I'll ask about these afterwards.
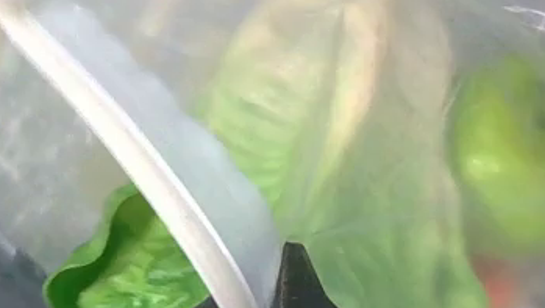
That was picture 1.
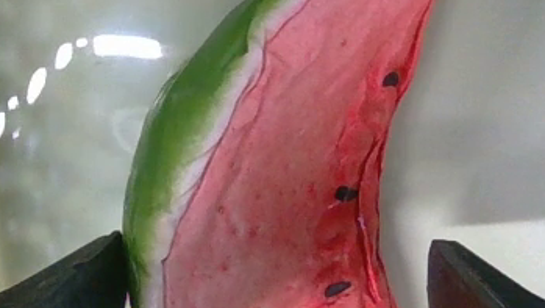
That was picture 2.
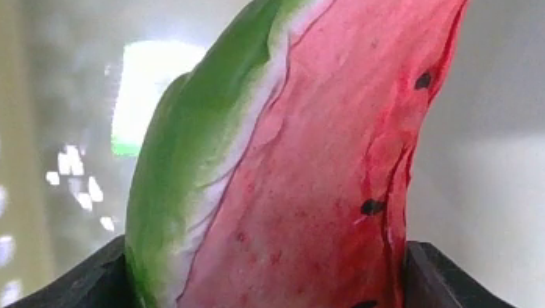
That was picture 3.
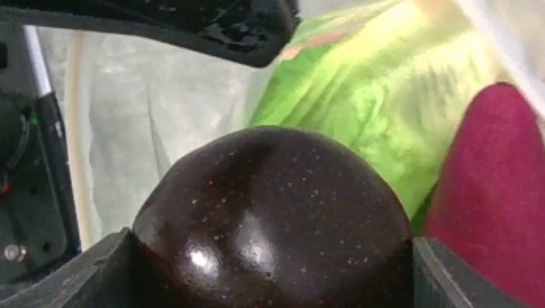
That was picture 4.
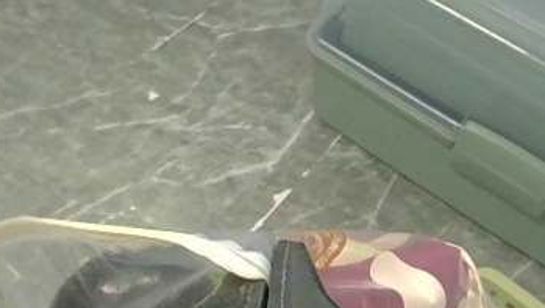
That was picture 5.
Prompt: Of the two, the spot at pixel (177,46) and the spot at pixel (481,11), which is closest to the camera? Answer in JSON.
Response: {"result": "spot at pixel (481,11)"}

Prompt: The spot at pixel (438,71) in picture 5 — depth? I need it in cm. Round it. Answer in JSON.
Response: {"result_cm": 56}

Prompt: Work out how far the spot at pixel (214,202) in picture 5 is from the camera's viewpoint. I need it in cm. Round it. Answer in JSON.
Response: {"result_cm": 64}

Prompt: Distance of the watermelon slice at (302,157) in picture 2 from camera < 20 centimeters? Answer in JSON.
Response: {"result": true}

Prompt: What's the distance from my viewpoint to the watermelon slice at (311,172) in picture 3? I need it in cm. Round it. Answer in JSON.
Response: {"result_cm": 11}

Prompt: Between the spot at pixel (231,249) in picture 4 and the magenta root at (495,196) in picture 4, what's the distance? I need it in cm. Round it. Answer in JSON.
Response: {"result_cm": 8}

